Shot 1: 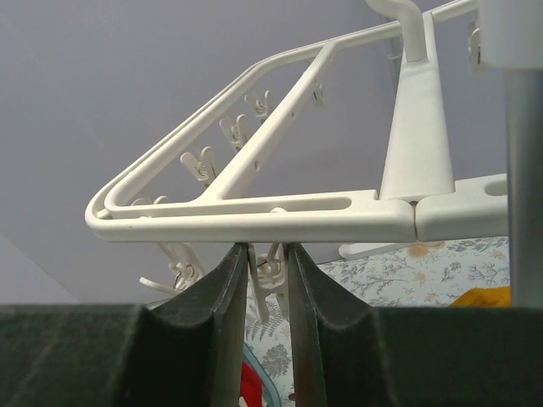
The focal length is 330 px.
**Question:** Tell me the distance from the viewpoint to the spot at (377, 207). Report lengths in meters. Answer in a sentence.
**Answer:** Relative to the camera, the spot at (377, 207) sits at a depth of 0.115 m.

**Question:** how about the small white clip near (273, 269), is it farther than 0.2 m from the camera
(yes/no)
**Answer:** No

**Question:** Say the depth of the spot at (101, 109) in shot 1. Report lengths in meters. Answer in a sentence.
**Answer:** The spot at (101, 109) in shot 1 is at a depth of 0.600 m.

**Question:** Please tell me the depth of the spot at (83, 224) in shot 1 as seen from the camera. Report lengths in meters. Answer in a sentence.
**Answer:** The estimated depth of the spot at (83, 224) in shot 1 from the camera is 0.765 m.

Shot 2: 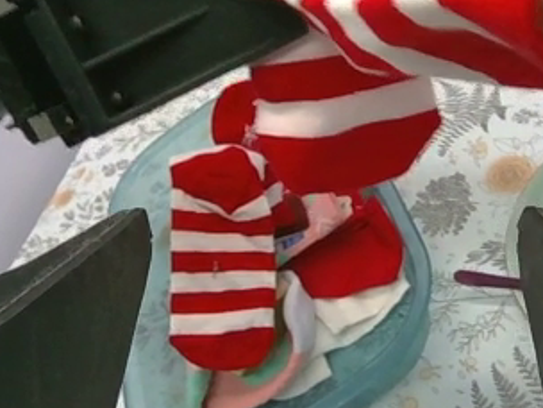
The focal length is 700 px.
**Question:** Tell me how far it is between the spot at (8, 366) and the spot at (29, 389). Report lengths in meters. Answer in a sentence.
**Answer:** The segment joining the spot at (8, 366) and the spot at (29, 389) has a length of 0.008 m.

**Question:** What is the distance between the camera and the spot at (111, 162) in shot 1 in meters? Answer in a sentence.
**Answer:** From where the picture was taken, the spot at (111, 162) in shot 1 is about 0.663 m away.

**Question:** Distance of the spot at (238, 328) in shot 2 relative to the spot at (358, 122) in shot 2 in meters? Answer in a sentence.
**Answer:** The 3D distance between the spot at (358, 122) in shot 2 and the spot at (238, 328) in shot 2 comes to 0.289 m.

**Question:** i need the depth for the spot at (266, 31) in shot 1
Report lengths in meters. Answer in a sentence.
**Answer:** The spot at (266, 31) in shot 1 lies at roughly 0.513 m from the camera.

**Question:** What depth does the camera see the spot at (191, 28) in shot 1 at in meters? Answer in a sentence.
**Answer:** The scene depth at the spot at (191, 28) in shot 1 is 0.516 m.

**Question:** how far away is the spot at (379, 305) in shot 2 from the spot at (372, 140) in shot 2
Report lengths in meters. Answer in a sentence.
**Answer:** As the crow flies, the spot at (372, 140) in shot 2 to the spot at (379, 305) in shot 2 is 0.302 m.

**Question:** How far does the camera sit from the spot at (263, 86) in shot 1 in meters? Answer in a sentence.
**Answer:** The range from the camera to the spot at (263, 86) in shot 1 is 0.549 m.

